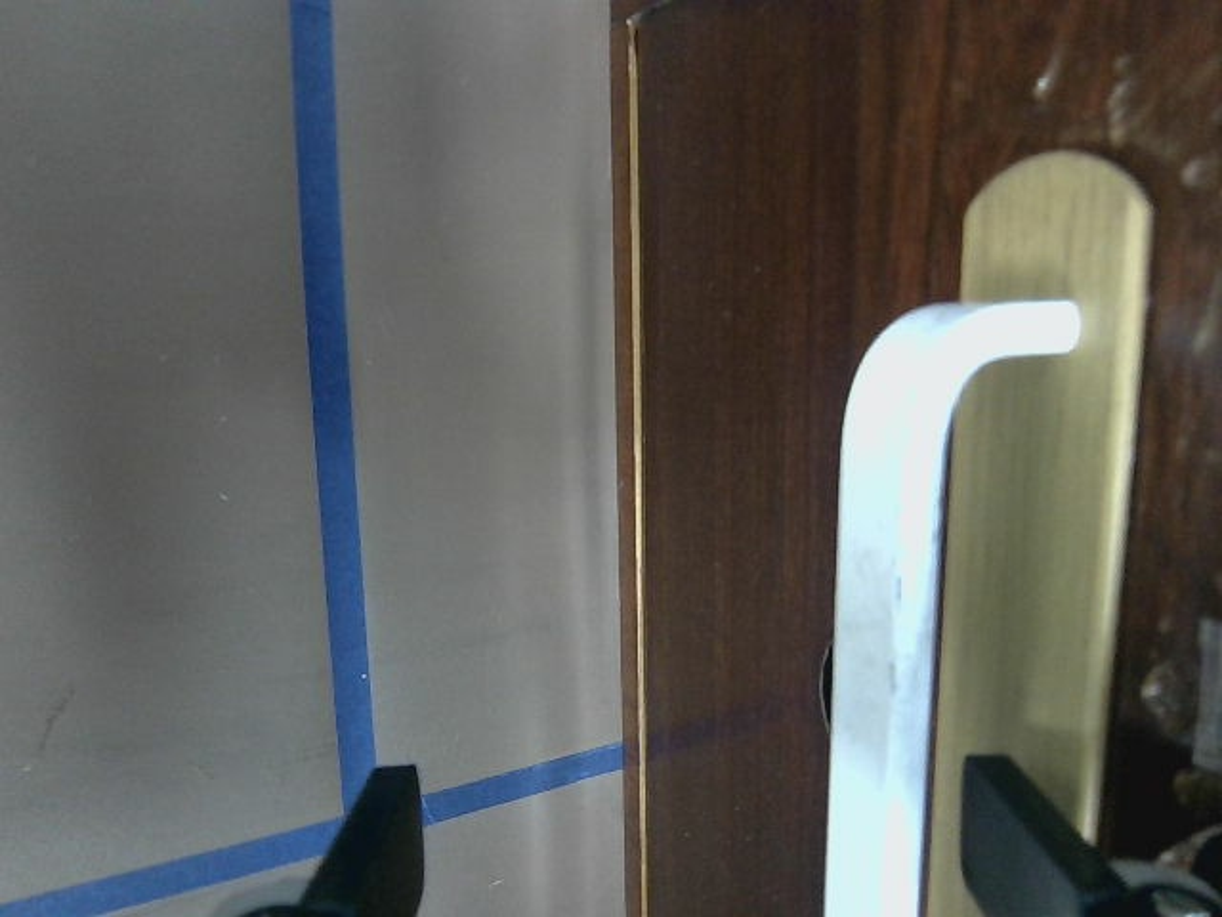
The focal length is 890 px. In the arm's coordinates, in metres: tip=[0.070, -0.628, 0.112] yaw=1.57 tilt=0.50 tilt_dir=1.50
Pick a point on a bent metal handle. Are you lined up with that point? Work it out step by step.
Bent metal handle: at (913, 373)
Spot straight below the gripper: (472, 609)
Offset right in the image: about 0.009 m
Offset up in the image: about 0.074 m
Image right, in the arm's axes = (cos(yaw), sin(yaw)) = (cos(1.57), sin(1.57)) = (0.001, 1.000)
Image up, in the arm's axes = (-sin(yaw), cos(yaw)) = (-1.000, 0.001)
Move = offset right * image right + offset up * image up = 0.009 * (0.001, 1.000) + 0.074 * (-1.000, 0.001) = (-0.074, 0.009) m
Goal = tip + move = (0.070, -0.628) + (-0.074, 0.009) = (-0.004, -0.619) m
Length of the move = sqrt((-0.074)^2 + 0.009^2) = 0.075 m
Lined up (within 0.02 m)? 0.075 >= 0.02, so no
